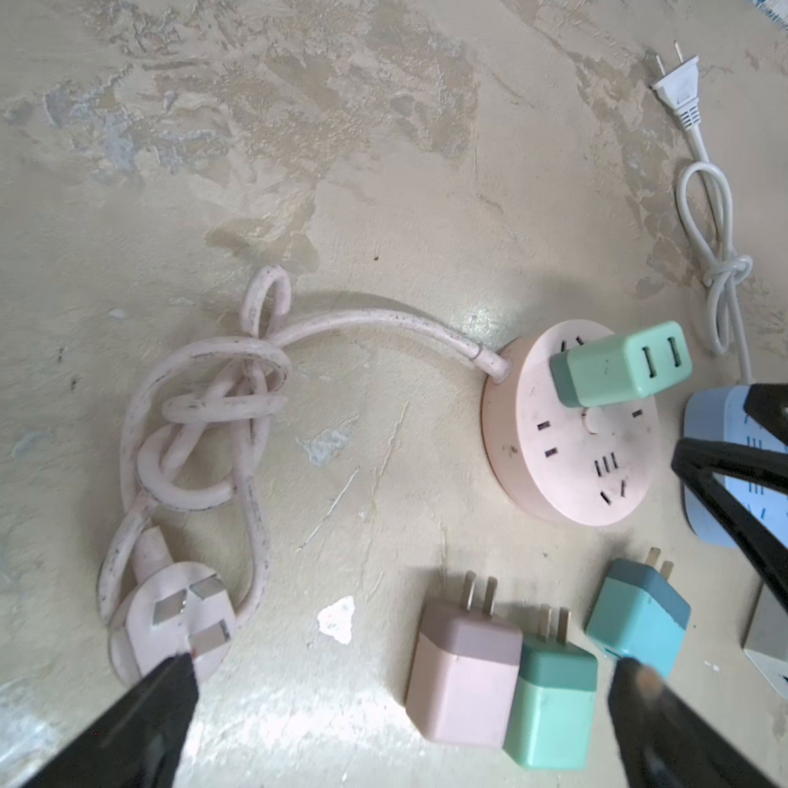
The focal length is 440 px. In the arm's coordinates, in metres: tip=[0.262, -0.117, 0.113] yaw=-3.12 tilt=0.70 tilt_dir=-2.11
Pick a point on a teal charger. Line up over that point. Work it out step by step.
Teal charger: pixel (640, 614)
Going straight down, the gripper lands at: (298, 537)
Error right in the image ≈ 0.170 m
Error up in the image ≈ -0.047 m
Image right, in the arm's axes = (cos(yaw), sin(yaw)) = (cos(-3.12), sin(-3.12)) = (-1.000, -0.022)
Image up, in the arm's axes = (-sin(yaw), cos(yaw)) = (0.022, -1.000)
Move = error right · image right + error up · image up = 0.170 · (-1.000, -0.022) + (-0.047) · (0.022, -1.000) = (-0.171, 0.043) m
Goal = tip + move = (0.262, -0.117) + (-0.171, 0.043) = (0.091, -0.074) m
Distance to move = √((-0.171)² + 0.043²) = 0.176 m
Lined up to begin with (within 0.02 m)? 0.176 ≥ 0.02, so no
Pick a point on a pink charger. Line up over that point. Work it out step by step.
Pink charger: pixel (465, 666)
Going straight down, the gripper lands at: (298, 537)
Error right in the image ≈ 0.063 m
Error up in the image ≈ -0.049 m
Image right, in the arm's axes = (cos(yaw), sin(yaw)) = (cos(-3.12), sin(-3.12)) = (-1.000, -0.022)
Image up, in the arm's axes = (-sin(yaw), cos(yaw)) = (0.022, -1.000)
Move = error right · image right + error up · image up = 0.063 · (-1.000, -0.022) + (-0.049) · (0.022, -1.000) = (-0.064, 0.048) m
Goal = tip + move = (0.262, -0.117) + (-0.064, 0.048) = (0.198, -0.069) m
Distance to move = √((-0.064)² + 0.048²) = 0.080 m
Lined up to begin with (within 0.02 m)? 0.080 ≥ 0.02, so no
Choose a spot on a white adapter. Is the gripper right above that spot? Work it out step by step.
White adapter: pixel (176, 616)
Going straight down, the gripper lands at: (298, 537)
Error right in the image ≈ -0.045 m
Error up in the image ≈ -0.013 m
Image right, in the arm's axes = (cos(yaw), sin(yaw)) = (cos(-3.12), sin(-3.12)) = (-1.000, -0.022)
Image up, in the arm's axes = (-sin(yaw), cos(yaw)) = (0.022, -1.000)
Move = error right · image right + error up · image up = -0.045 · (-1.000, -0.022) + (-0.013) · (0.022, -1.000) = (0.045, 0.014) m
Goal = tip + move = (0.262, -0.117) + (0.045, 0.014) = (0.307, -0.103) m
Distance to move = √(0.045² + 0.014²) = 0.047 m
Lined up (within 0.02 m)? 0.047 ≥ 0.02, so no
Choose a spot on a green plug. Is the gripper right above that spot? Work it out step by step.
Green plug: pixel (618, 368)
Going straight down, the gripper lands at: (298, 537)
Error right in the image ≈ 0.117 m
Error up in the image ≈ 0.065 m
Image right, in the arm's axes = (cos(yaw), sin(yaw)) = (cos(-3.12), sin(-3.12)) = (-1.000, -0.022)
Image up, in the arm's axes = (-sin(yaw), cos(yaw)) = (0.022, -1.000)
Move = error right · image right + error up · image up = 0.117 · (-1.000, -0.022) + 0.065 · (0.022, -1.000) = (-0.116, -0.068) m
Goal = tip + move = (0.262, -0.117) + (-0.116, -0.068) = (0.146, -0.185) m
Distance to move = √((-0.116)² + (-0.068)²) = 0.134 m
Lined up (within 0.02 m)? 0.134 ≥ 0.02, so no
